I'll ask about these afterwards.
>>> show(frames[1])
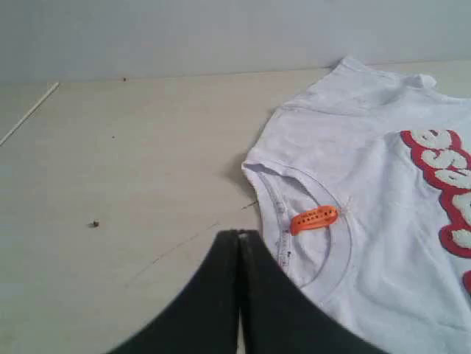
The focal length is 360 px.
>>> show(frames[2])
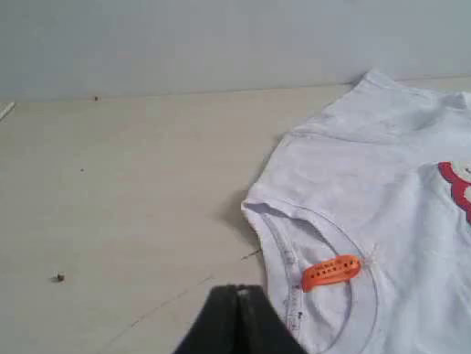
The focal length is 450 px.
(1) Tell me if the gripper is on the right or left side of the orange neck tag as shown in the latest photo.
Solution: Left.
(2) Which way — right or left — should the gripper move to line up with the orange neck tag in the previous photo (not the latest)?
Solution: Right.
